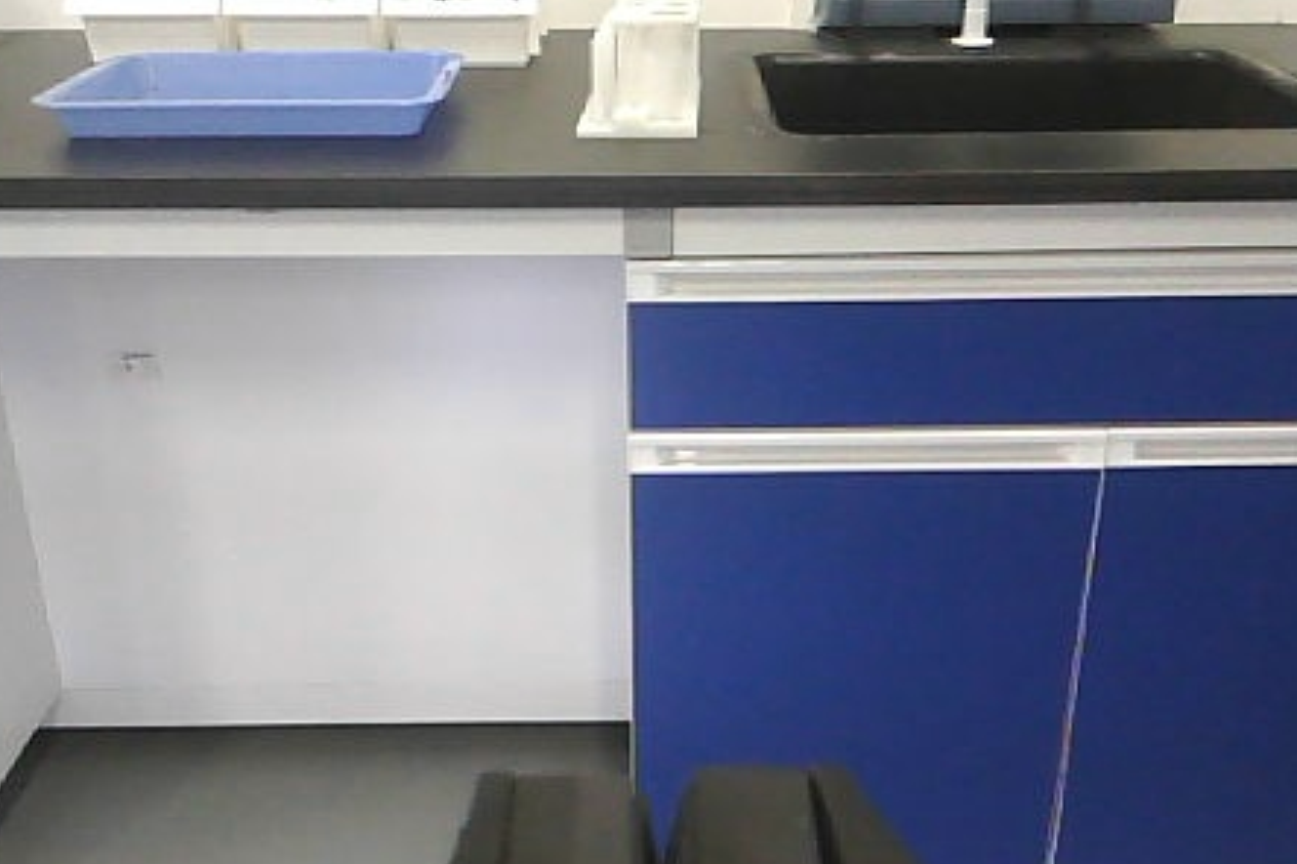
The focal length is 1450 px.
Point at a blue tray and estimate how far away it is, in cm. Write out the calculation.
Position in the image: (95, 109)
Edges: (45, 93), (446, 93)
Size in the image = 446 − 45 = 401 px
Physical size ≈ 32.9 cm
Distance = focal length × physical size / size in the image = 1450 × 32.9 / 401 = 119.0 cm
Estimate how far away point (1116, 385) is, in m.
1.16
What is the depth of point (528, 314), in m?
1.51
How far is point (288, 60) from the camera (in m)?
1.38
